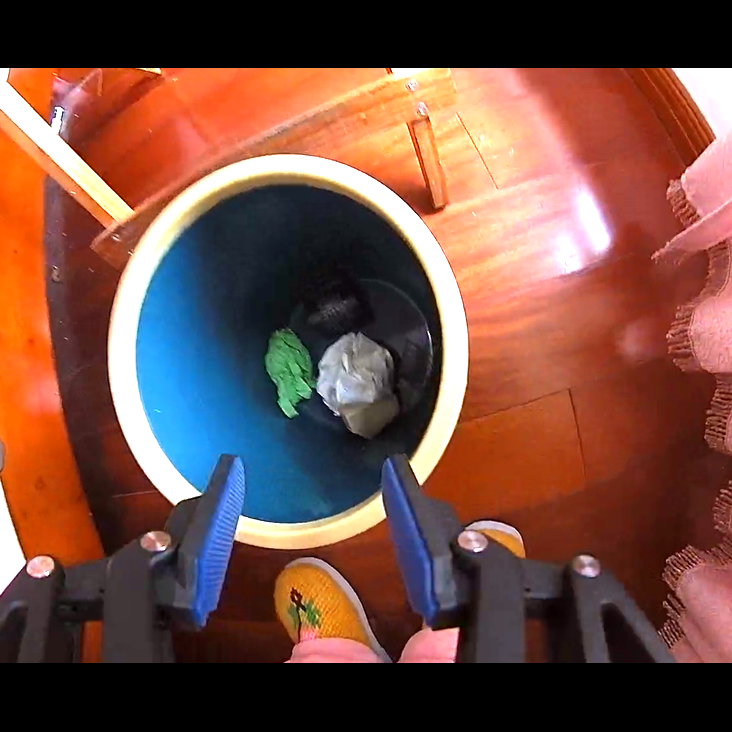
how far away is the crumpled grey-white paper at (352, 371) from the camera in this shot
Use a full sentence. The crumpled grey-white paper at (352, 371) has a depth from the camera of 40.5 cm.
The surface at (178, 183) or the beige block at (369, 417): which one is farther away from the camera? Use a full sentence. For the surface at (178, 183) versus the beige block at (369, 417), the deeper object is the beige block at (369, 417).
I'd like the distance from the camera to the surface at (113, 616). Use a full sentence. From the lens, the surface at (113, 616) is about 4.9 cm away.
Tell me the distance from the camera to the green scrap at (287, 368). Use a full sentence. Judging by eye, the green scrap at (287, 368) is 42.9 cm from the camera.
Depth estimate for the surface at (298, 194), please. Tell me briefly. The surface at (298, 194) sits 24.1 cm from the camera.
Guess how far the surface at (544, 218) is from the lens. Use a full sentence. From the lens, the surface at (544, 218) is about 41.1 cm away.
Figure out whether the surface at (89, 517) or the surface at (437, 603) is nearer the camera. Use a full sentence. Comparing the surface at (437, 603) and the surface at (89, 517), the smaller distance from the camera belongs to the surface at (437, 603).
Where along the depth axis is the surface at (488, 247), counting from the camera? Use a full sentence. Looking through the camera, the surface at (488, 247) is about 42.7 cm away.
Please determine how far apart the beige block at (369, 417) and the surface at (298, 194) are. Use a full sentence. distance from the beige block at (369, 417) to the surface at (298, 194) is roughly 23.9 cm
